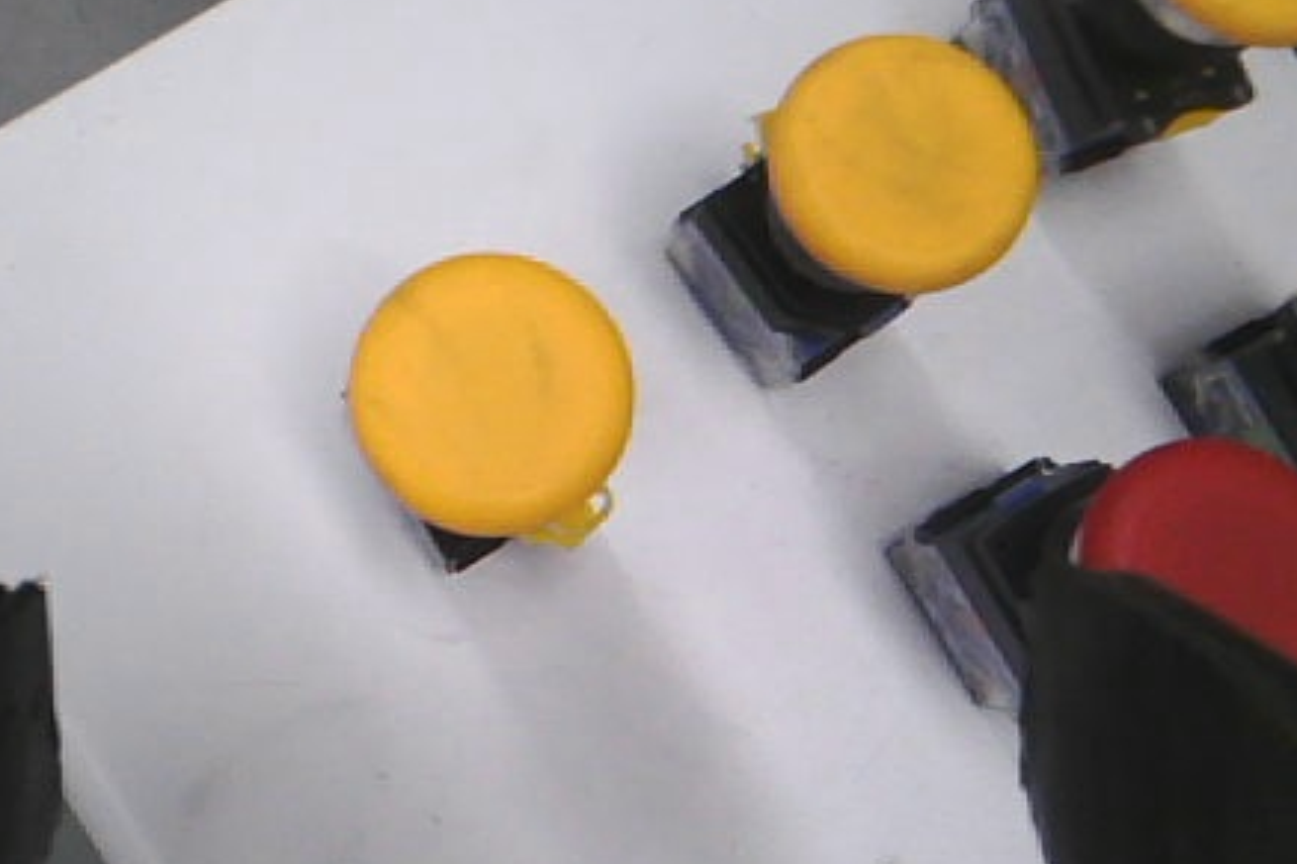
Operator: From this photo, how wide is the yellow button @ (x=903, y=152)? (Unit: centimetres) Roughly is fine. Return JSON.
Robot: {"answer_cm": 4}
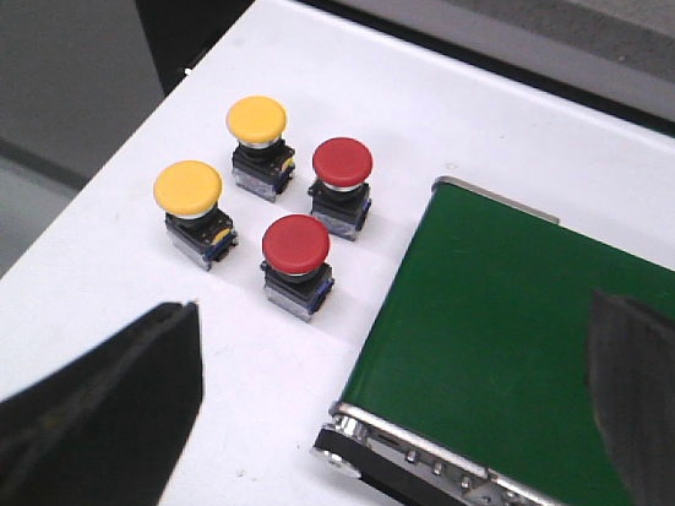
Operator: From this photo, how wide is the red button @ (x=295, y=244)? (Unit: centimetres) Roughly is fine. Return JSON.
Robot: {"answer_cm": 4}
